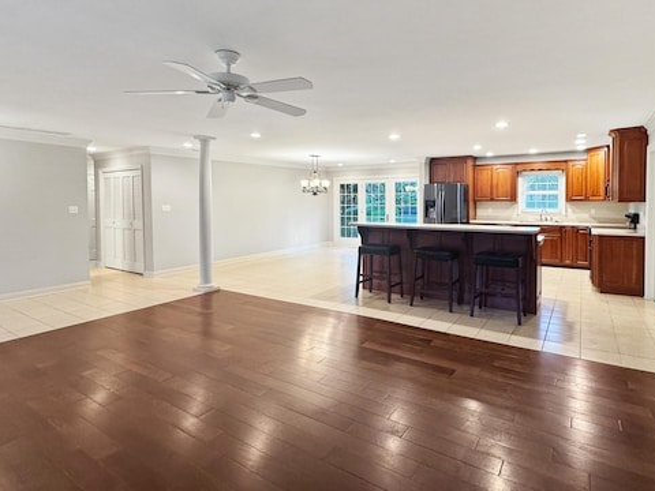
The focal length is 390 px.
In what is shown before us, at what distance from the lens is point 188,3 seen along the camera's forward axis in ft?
7.04

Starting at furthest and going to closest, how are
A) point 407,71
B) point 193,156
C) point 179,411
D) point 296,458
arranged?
point 193,156 > point 407,71 > point 179,411 > point 296,458

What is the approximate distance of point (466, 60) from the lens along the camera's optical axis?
288 cm

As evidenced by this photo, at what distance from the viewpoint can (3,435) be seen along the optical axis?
2.42 metres

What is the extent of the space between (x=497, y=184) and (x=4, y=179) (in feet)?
28.4

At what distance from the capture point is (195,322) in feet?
15.2

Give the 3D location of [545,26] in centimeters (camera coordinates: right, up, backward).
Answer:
(133, 133, -232)

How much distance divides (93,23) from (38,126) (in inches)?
154

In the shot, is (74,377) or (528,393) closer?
(528,393)

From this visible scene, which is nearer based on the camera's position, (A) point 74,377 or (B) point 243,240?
(A) point 74,377

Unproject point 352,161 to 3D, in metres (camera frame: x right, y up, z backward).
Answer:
(0.66, 2.13, -9.92)

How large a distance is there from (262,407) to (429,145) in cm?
569

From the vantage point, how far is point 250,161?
9266 millimetres

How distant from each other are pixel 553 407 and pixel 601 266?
12.7 ft

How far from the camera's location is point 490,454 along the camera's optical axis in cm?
206

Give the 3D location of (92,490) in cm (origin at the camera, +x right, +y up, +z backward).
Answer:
(-111, -116, -192)

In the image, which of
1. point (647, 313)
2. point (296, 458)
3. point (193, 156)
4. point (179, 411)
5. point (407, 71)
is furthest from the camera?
point (193, 156)

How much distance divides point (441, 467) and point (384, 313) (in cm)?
283

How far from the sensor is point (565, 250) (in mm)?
7368

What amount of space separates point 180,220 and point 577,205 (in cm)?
803

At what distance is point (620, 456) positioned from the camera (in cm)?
200

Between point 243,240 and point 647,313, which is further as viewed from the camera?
point 243,240

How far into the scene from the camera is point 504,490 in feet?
5.90
